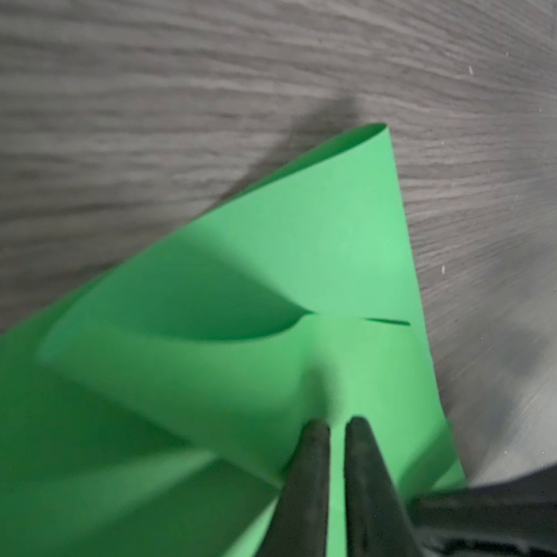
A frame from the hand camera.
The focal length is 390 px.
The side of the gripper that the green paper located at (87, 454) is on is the left.
